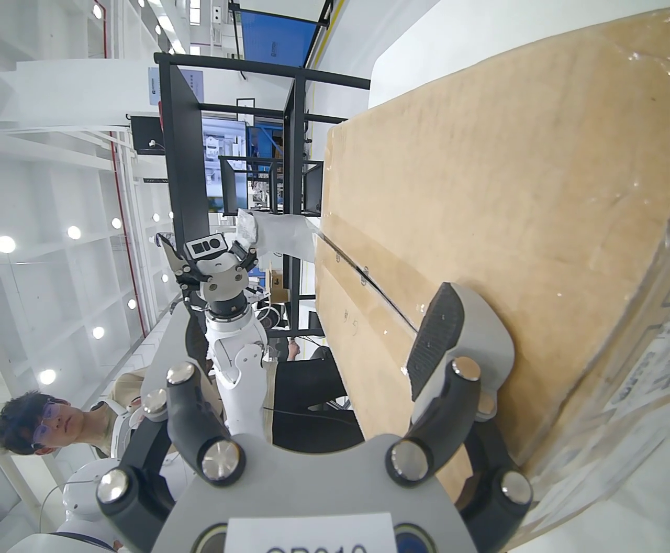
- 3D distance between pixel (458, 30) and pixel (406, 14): 64.5 in
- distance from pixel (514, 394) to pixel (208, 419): 3.6 in
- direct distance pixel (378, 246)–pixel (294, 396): 29.0 in
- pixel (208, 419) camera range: 2.6 in
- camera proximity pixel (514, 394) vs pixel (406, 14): pixel (514, 394)
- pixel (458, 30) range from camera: 11.3 in
